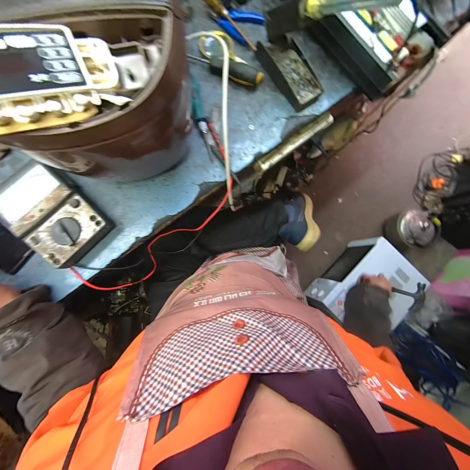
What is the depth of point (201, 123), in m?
0.40
